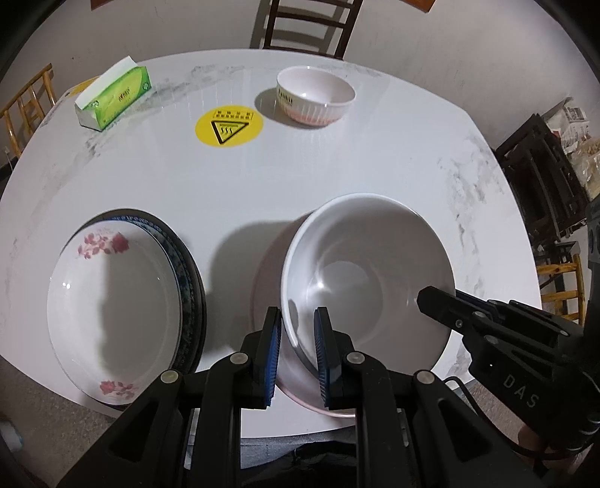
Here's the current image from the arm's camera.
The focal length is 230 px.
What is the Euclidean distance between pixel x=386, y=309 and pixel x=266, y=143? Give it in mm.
249 mm
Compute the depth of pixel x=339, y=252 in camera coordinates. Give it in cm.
16.4 cm
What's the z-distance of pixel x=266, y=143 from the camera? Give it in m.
0.281 m
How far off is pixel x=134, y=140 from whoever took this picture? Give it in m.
0.247 m
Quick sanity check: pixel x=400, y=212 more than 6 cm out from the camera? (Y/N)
Y
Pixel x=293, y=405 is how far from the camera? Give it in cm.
19.0 cm
